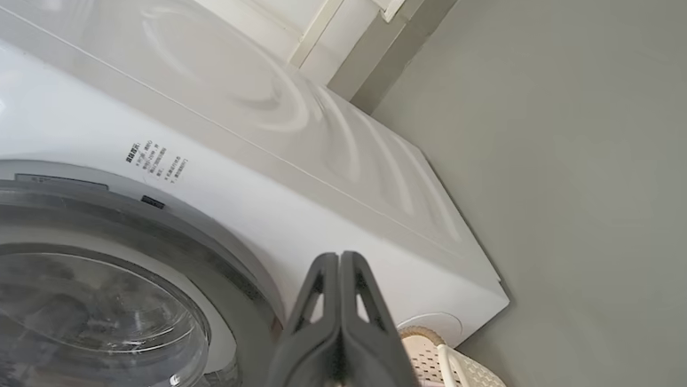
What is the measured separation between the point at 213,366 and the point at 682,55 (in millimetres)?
704

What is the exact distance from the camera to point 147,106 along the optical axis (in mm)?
385

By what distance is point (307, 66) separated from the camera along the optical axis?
1.419m

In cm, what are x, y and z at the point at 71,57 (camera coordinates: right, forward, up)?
(-23.1, 36.7, 11.6)

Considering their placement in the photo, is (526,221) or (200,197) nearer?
(200,197)

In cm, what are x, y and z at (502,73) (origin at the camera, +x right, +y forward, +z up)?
(30.2, 86.3, 22.9)

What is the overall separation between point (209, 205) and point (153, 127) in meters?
0.090

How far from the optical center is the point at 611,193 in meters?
0.557

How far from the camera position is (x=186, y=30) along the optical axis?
611 millimetres

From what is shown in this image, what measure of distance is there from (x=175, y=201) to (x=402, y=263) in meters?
0.257

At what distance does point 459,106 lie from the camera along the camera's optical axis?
36.84 inches

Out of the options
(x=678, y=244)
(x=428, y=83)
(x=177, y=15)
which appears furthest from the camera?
(x=428, y=83)

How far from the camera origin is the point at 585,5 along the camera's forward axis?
75.7 centimetres

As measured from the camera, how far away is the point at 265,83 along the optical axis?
0.647m

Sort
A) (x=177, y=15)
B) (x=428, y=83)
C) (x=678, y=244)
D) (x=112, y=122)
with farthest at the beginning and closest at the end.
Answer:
1. (x=428, y=83)
2. (x=177, y=15)
3. (x=678, y=244)
4. (x=112, y=122)

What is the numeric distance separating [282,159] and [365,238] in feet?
0.406

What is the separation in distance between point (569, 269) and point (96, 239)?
1.782 feet

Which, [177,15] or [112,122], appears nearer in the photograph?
[112,122]

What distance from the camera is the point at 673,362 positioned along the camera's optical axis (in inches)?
16.37

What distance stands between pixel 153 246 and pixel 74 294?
0.605ft

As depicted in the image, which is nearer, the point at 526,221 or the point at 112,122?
the point at 112,122

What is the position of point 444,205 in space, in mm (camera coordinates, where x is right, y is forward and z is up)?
(166, 731, -20)

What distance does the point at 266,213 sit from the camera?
1.444 feet
